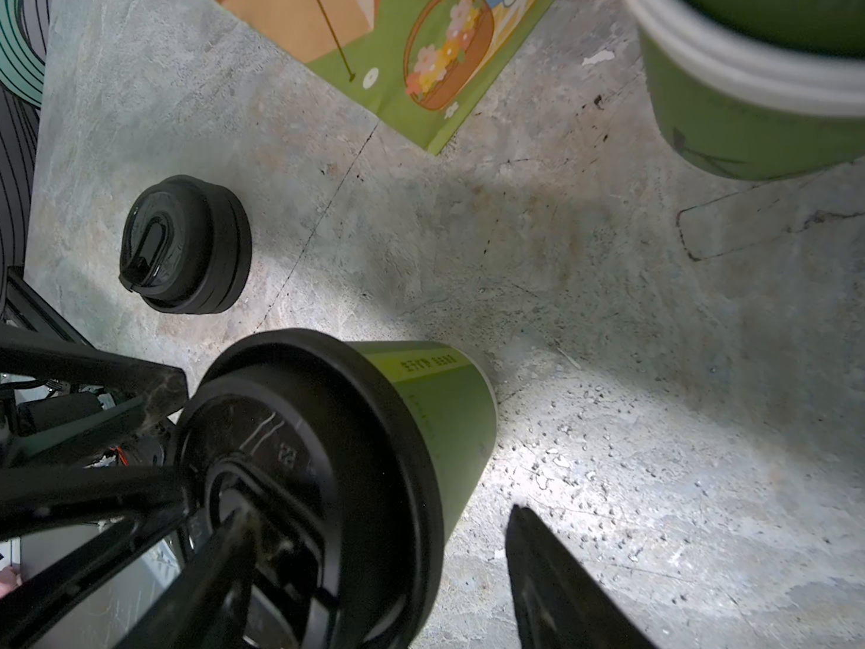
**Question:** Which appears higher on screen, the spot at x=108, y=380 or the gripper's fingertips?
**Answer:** The spot at x=108, y=380

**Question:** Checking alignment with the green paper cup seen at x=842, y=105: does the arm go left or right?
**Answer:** Right

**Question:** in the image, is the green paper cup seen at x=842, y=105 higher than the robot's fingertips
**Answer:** Yes

